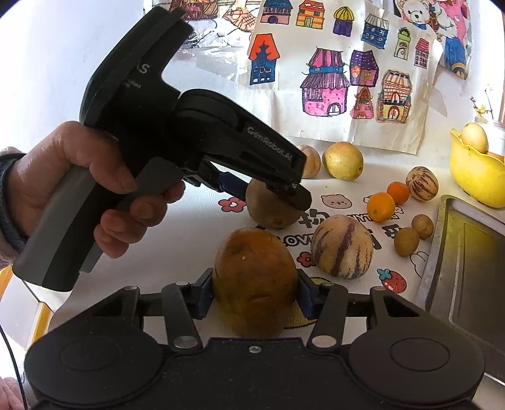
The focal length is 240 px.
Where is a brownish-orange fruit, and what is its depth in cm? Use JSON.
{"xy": [255, 278], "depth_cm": 10.6}
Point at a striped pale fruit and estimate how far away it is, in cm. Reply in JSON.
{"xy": [341, 245], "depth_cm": 16.0}
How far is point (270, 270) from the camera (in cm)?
10.9
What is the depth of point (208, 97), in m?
0.106
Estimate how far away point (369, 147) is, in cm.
37.7
